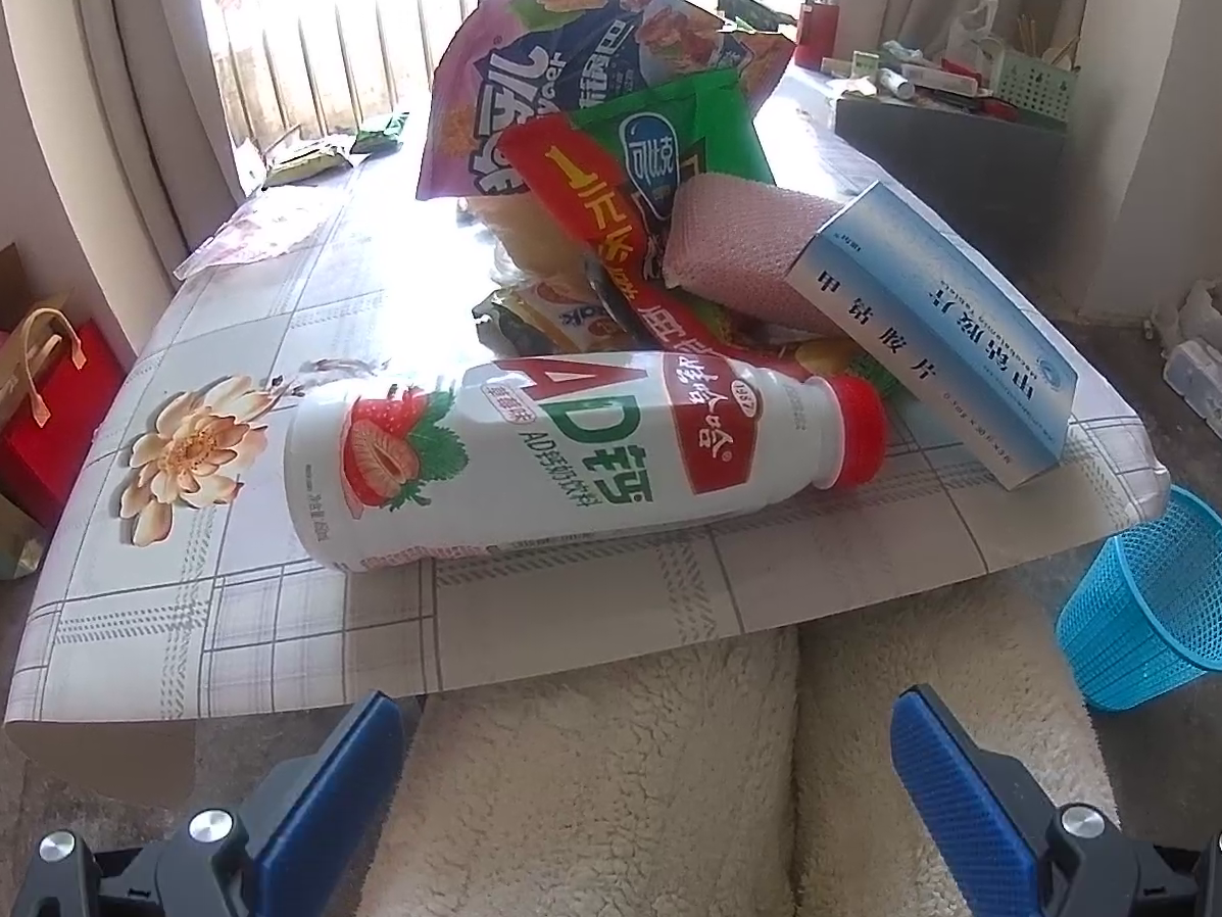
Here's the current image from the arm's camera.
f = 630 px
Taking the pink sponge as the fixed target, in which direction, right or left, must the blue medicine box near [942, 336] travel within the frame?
left
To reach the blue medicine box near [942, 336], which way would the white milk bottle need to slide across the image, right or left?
right
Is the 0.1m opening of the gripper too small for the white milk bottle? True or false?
False.
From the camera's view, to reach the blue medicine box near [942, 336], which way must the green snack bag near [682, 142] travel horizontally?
right
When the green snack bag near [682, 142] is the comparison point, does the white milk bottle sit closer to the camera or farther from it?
closer
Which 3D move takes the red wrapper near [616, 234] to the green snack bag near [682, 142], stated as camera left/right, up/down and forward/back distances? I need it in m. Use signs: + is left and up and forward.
-0.030, 0.077, 0.041
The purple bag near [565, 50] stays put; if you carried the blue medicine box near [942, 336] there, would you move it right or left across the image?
left
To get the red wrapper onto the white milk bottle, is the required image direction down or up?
down
